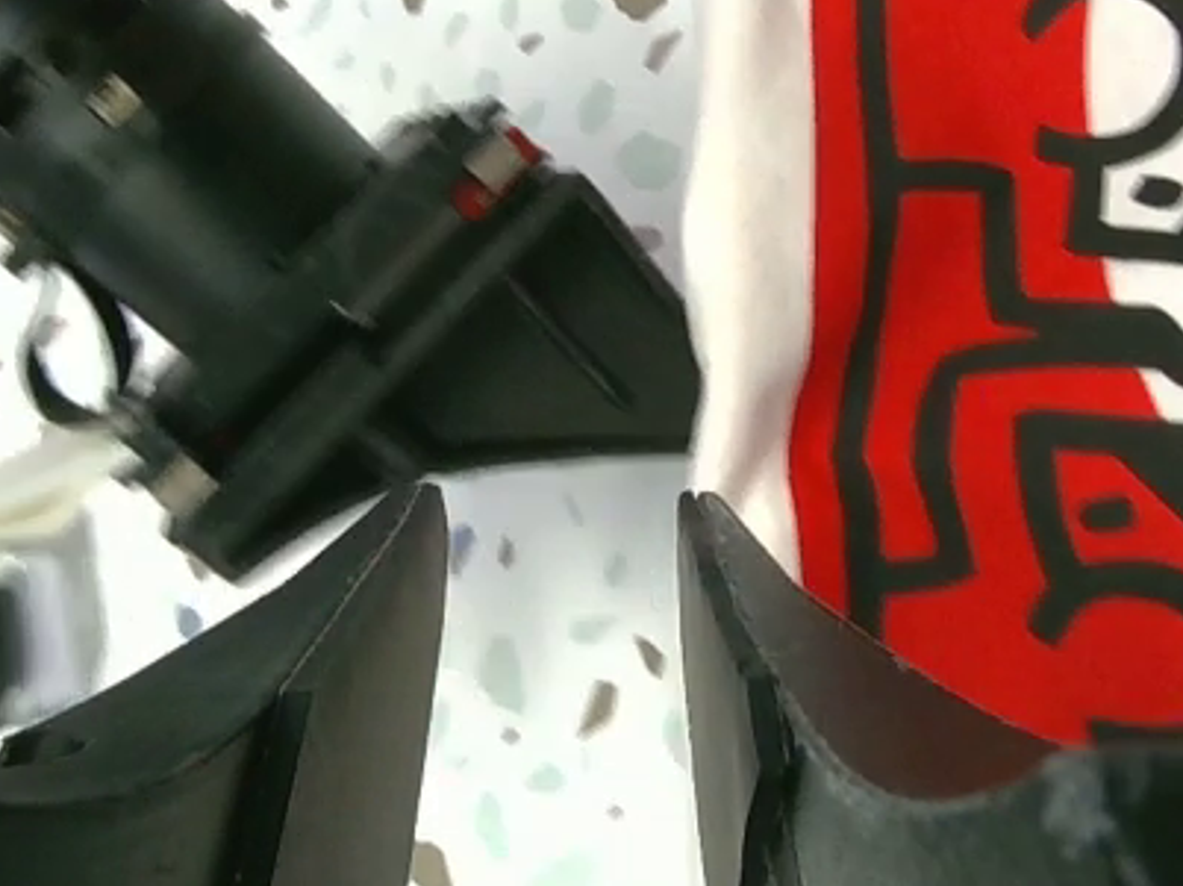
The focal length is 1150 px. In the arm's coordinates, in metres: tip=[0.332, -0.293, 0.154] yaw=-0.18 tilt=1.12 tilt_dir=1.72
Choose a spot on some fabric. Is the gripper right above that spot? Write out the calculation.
Fabric: pixel (1116, 228)
Going straight down, the gripper lands at: (851, 520)
Gap right in the picture ≈ 0.053 m
Gap up in the picture ≈ 0.053 m
Picture right, in the arm's axes = (cos(yaw), sin(yaw)) = (cos(-0.18), sin(-0.18)) = (0.984, -0.179)
Picture up, in the arm's axes = (-sin(yaw), cos(yaw)) = (0.179, 0.984)
Move = gap right · picture right + gap up · picture up = 0.053 · (0.984, -0.179) + 0.053 · (0.179, 0.984) = (0.062, 0.043) m
New position = tip + move = (0.332, -0.293) + (0.062, 0.043) = (0.394, -0.250) m
Length of the move = √(0.062² + 0.043²) = 0.075 m
Lined up (within 0.02 m)? 0.075 ≥ 0.02, so no
